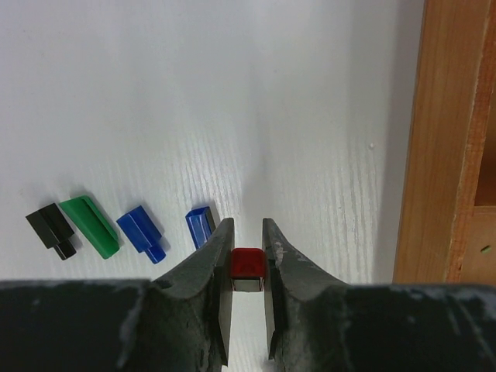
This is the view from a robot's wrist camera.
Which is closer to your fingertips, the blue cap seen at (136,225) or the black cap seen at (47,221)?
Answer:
the blue cap
